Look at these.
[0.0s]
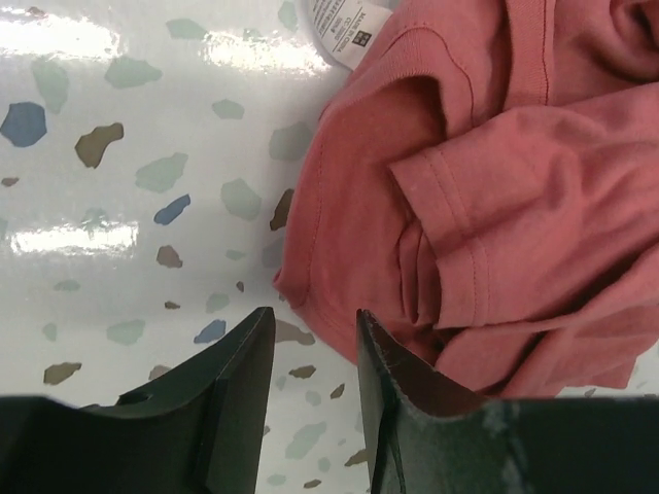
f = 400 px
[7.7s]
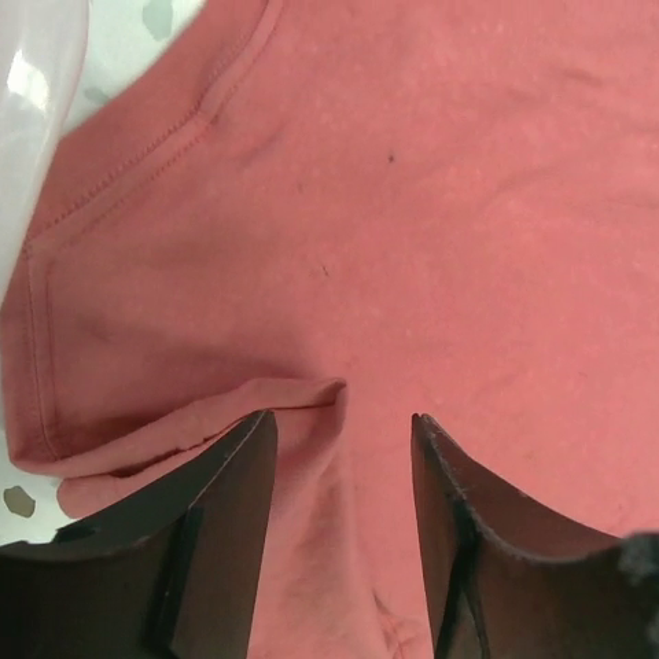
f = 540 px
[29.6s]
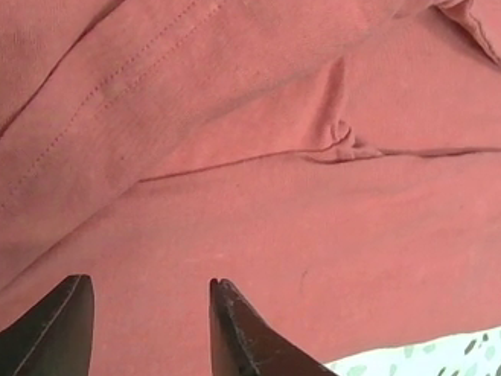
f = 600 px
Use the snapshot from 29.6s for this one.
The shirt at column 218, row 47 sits 3 in from the gripper's fingertips.
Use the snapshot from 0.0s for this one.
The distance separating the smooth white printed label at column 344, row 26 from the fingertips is 4 in.
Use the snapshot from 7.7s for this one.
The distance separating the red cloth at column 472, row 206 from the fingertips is 6 in.
